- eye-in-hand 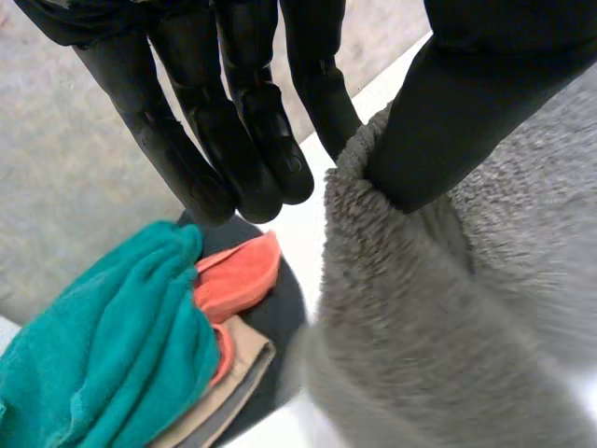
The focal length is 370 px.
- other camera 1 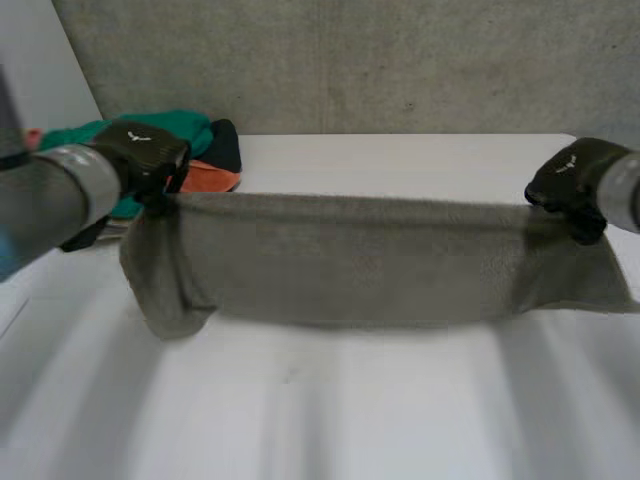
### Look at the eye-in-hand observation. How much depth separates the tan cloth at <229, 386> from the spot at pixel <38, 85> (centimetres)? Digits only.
17.2

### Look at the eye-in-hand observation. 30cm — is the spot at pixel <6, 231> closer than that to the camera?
no

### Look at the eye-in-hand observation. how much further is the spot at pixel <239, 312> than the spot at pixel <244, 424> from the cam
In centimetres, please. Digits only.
8.3

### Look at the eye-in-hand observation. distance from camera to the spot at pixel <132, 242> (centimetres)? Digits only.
48.1

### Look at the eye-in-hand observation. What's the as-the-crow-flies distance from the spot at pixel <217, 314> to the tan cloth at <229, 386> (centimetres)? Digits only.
7.7

